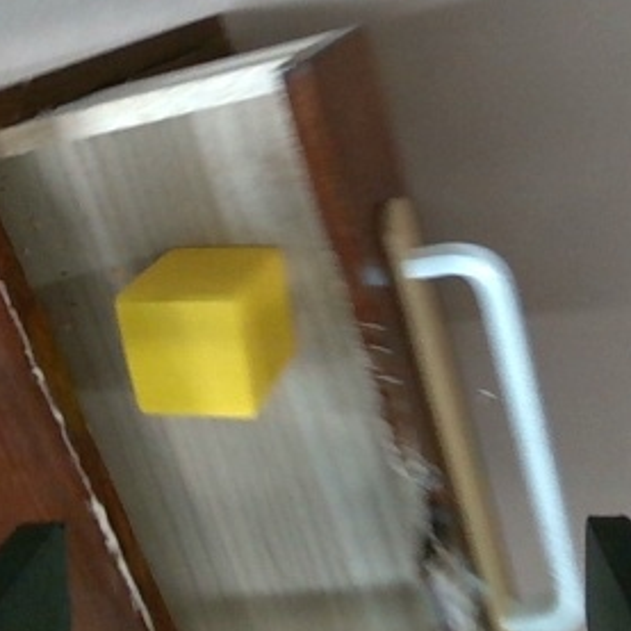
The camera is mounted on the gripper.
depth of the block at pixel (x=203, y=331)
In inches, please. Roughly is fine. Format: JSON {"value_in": 12}
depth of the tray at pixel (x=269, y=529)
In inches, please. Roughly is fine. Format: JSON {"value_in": 15}
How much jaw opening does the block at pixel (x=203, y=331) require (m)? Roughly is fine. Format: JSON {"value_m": 0.06}
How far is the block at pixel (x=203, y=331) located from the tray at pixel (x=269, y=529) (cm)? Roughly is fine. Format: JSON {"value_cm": 12}
